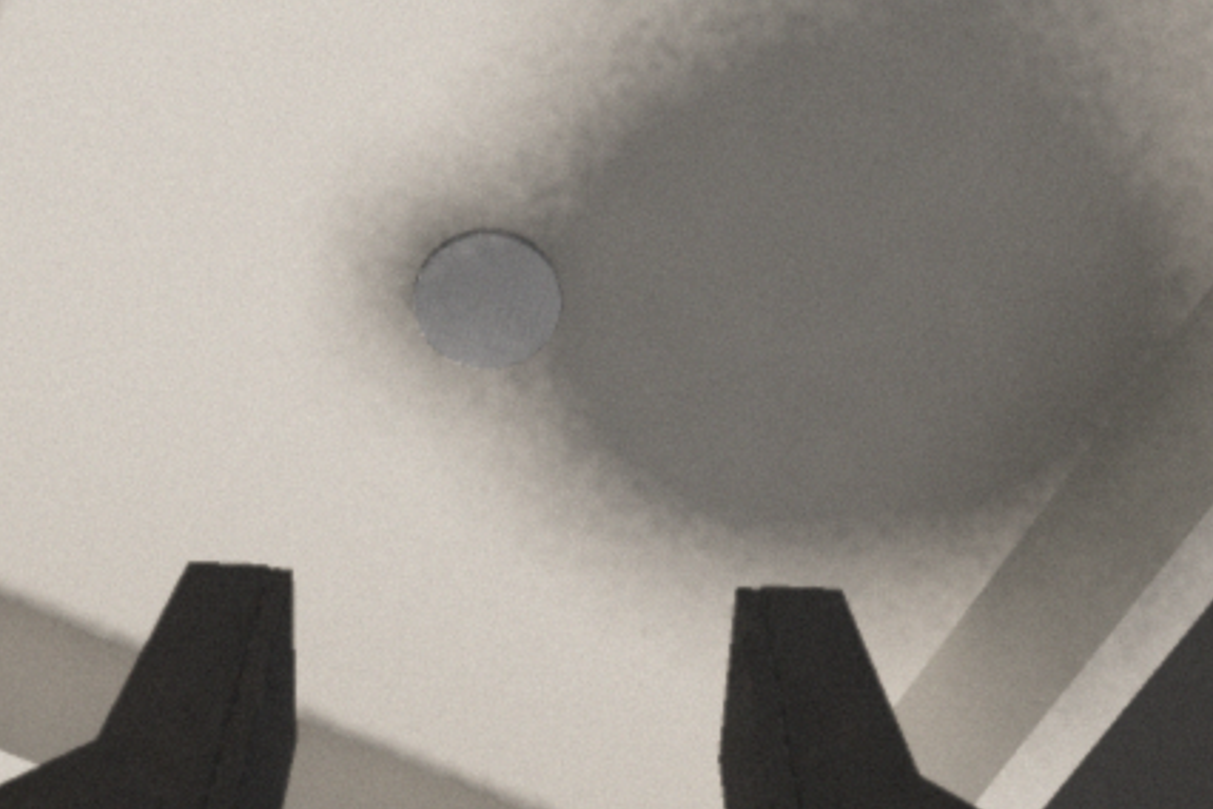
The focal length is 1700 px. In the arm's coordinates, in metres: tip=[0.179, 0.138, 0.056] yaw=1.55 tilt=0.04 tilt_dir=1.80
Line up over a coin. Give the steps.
Coin: at (488, 297)
Spot straight below the gripper: (500, 261)
Offset right in the picture: about -0.001 m
Offset up in the picture: about -0.004 m
Picture right, in the arm's axes = (cos(yaw), sin(yaw)) = (cos(1.55), sin(1.55)) = (0.021, 1.000)
Picture up, in the arm's axes = (-sin(yaw), cos(yaw)) = (-1.000, 0.021)
Move = offset right * picture right + offset up * picture up = -0.001 * (0.021, 1.000) + (-0.004) * (-1.000, 0.021) = (0.004, -0.001) m
Target = tip + move = (0.179, 0.138) + (0.004, -0.001) = (0.183, 0.137) m
Distance to move = sqrt(0.004^2 + (-0.001)^2) = 0.004 m
Lined up already (within 0.02 m)? 0.004 < 0.02, so yes
